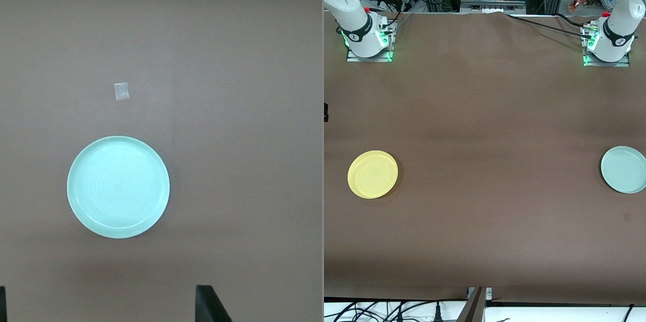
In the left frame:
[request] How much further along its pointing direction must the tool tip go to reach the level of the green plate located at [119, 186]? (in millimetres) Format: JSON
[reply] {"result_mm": 416}
